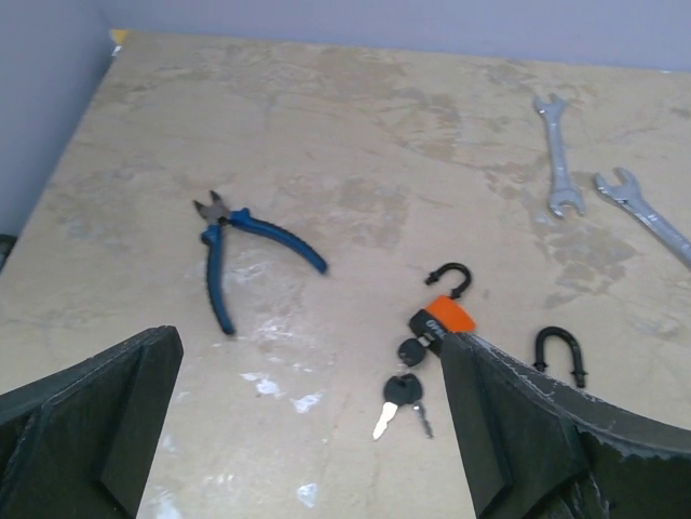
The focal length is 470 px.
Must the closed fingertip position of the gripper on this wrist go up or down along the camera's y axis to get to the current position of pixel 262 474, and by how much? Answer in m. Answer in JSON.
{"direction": "down", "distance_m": 0.145}

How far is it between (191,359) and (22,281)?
19.8 centimetres

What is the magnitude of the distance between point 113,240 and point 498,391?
45.9 centimetres

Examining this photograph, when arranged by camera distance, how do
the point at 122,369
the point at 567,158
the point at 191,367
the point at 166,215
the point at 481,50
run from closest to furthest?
the point at 122,369, the point at 191,367, the point at 166,215, the point at 567,158, the point at 481,50

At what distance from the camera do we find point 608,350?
41.1 cm

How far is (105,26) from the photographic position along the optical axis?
0.622 m

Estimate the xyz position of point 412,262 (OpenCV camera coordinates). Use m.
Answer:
(0.065, 0.003, 0.453)

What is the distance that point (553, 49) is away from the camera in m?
0.579

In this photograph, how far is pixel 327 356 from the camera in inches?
16.14

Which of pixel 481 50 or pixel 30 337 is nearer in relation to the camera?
pixel 30 337

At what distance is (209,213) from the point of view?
461 mm

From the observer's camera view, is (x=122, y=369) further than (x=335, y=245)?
No

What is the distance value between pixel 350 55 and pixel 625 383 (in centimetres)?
47.8

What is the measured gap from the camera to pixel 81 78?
0.580m

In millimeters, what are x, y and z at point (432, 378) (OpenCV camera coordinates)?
(75, 103, 401)

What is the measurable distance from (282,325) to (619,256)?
0.333 metres

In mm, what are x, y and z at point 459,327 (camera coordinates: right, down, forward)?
(98, 58, 401)

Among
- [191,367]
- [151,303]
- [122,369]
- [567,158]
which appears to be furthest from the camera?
[567,158]

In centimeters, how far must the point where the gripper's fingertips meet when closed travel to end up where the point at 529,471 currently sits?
7.9

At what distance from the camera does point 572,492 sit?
0.070 meters

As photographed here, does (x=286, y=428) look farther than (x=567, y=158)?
No

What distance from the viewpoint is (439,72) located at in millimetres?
578

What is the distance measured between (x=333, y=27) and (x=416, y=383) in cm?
45.3

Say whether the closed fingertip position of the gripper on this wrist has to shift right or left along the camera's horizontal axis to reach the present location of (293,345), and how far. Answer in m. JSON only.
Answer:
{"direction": "left", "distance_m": 0.036}

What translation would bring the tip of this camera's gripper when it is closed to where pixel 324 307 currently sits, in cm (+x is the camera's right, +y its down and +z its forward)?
(-0.8, 1.9, 28.4)

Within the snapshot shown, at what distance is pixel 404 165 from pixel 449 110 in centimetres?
10.0

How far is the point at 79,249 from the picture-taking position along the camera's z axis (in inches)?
18.23
